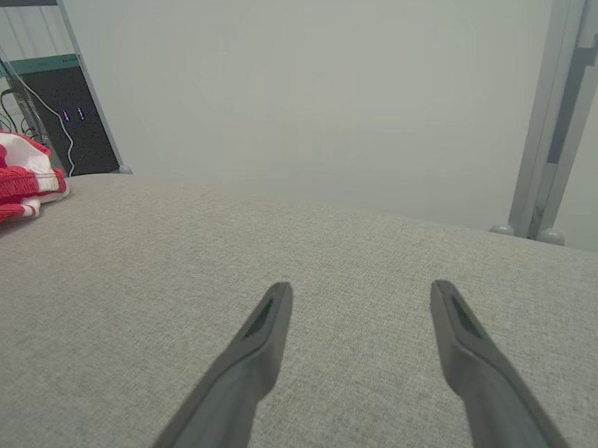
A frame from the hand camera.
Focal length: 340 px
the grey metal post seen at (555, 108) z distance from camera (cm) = 41.9
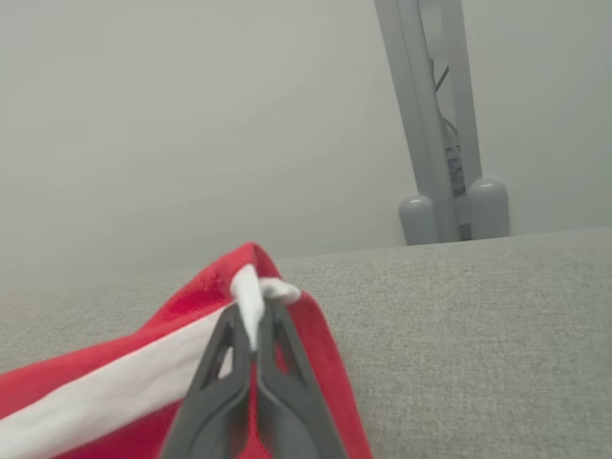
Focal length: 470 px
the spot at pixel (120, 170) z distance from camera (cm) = 63.4
